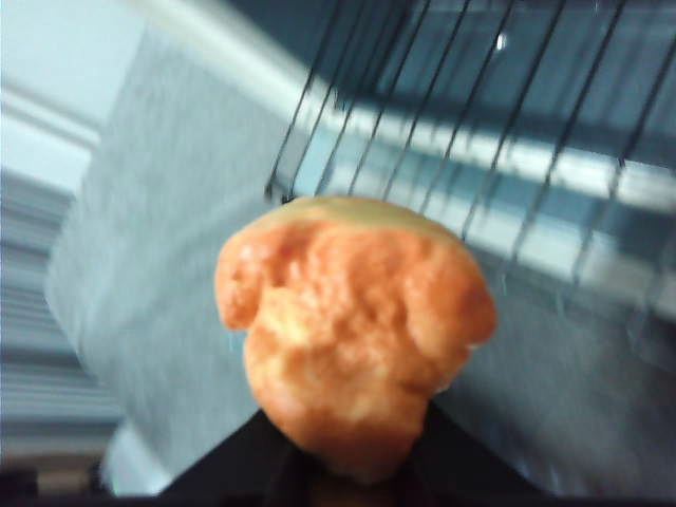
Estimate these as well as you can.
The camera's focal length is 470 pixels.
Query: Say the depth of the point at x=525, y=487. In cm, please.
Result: roughly 6.7 centimetres
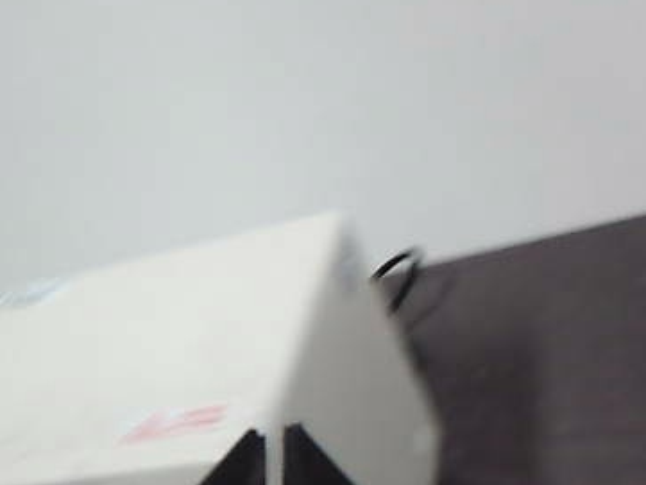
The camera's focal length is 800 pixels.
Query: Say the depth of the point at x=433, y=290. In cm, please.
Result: roughly 76.2 centimetres
